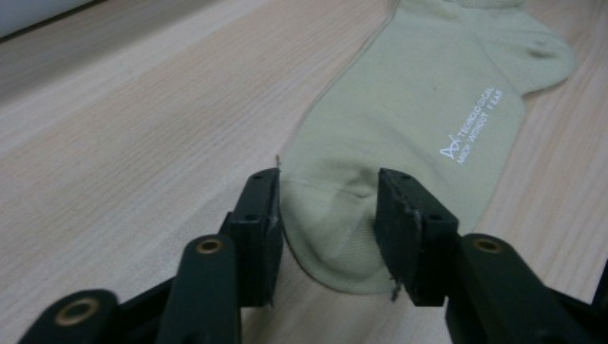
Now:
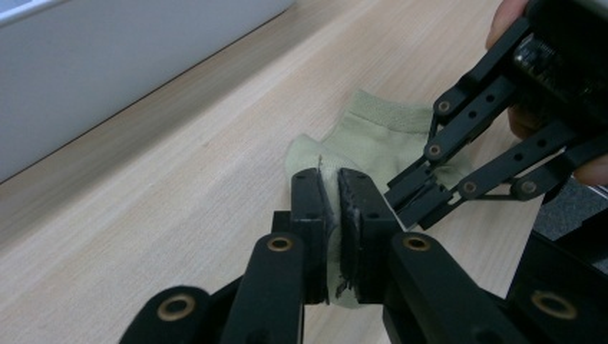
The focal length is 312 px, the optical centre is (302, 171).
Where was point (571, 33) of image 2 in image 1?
out of view
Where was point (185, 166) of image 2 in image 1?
[100, 106]
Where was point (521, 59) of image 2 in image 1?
out of view
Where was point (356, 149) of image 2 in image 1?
[352, 96]
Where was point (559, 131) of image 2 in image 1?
out of view
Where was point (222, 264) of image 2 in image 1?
[126, 245]
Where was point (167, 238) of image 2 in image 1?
[47, 202]
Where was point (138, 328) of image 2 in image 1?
on the gripper
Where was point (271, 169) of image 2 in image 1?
[224, 115]
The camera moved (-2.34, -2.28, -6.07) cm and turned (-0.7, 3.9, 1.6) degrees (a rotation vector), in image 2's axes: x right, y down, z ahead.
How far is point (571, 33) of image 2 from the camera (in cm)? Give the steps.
Same point in image 1: out of view, so can't triangulate
Depth ≈ 11.3 cm
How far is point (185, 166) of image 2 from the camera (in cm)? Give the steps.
Same point in image 1: (100, 106)
Lens distortion: small
Without the rotation = (100, 106) rotated by (0.7, -3.9, -1.6) degrees = (66, 105)
Disparity in x = 66 − 185 = -119 px
Pixels from centre = 66 − 302 = -236 px
Depth = (focal length × move right − pixels from centre × move ahead) ÷ disparity = (312 × (-2.34) − (-236) × (-6.07)) ÷ (-119) = (-730.08 − 1432.52) ÷ (-119) = -2162.6 ÷ (-119) = 18.2 cm
